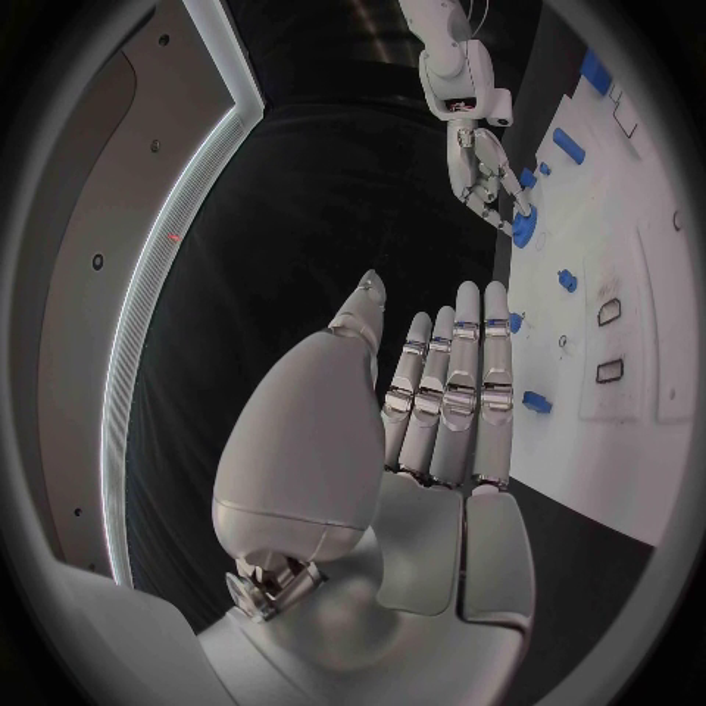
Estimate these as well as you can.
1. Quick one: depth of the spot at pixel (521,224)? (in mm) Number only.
217
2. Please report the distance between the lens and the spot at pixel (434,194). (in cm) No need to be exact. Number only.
71
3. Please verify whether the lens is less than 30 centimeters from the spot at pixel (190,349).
no
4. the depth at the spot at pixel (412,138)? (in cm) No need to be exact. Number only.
75
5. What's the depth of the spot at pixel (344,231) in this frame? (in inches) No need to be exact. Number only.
29
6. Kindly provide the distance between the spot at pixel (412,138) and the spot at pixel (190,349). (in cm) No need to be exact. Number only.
132
